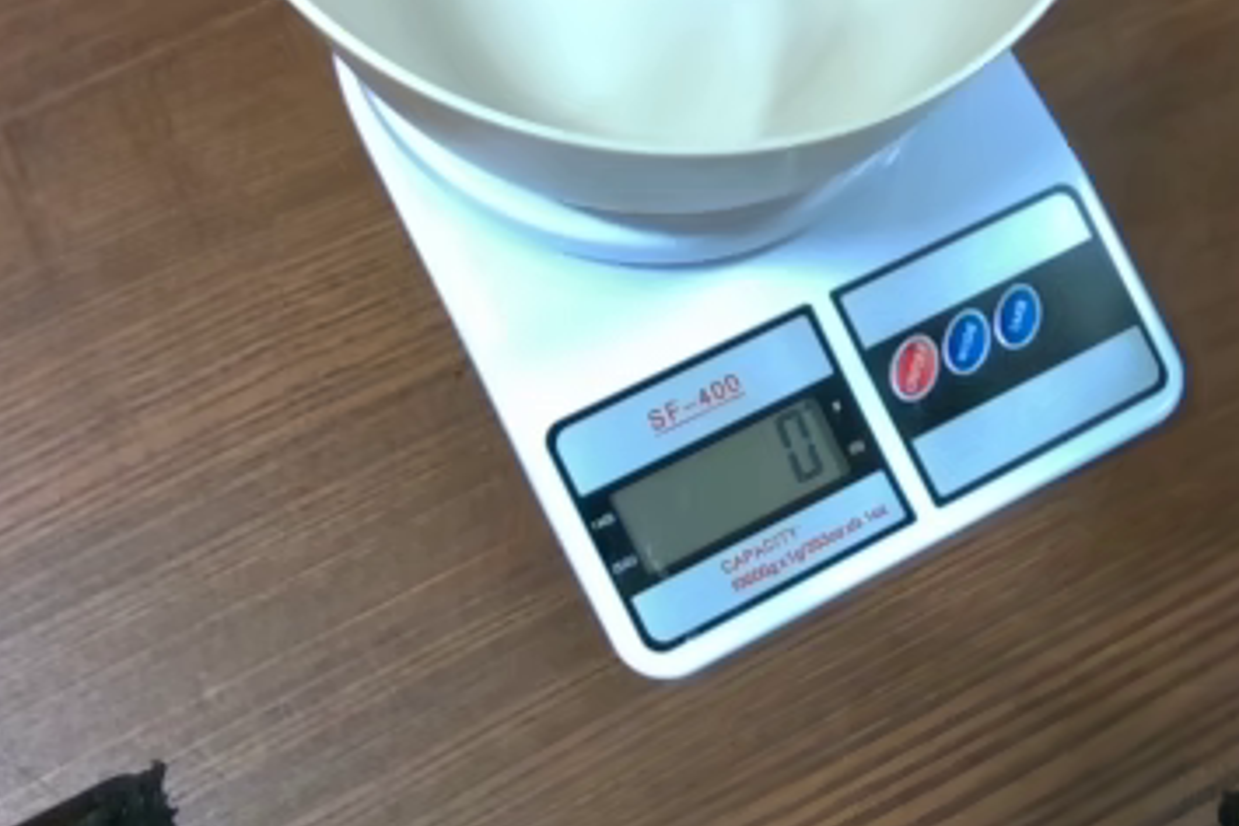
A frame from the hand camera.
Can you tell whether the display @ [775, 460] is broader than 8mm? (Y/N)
Y

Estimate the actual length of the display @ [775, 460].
Around 51mm, longest side.

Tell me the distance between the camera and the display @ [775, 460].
The camera is 256mm from the display @ [775, 460].

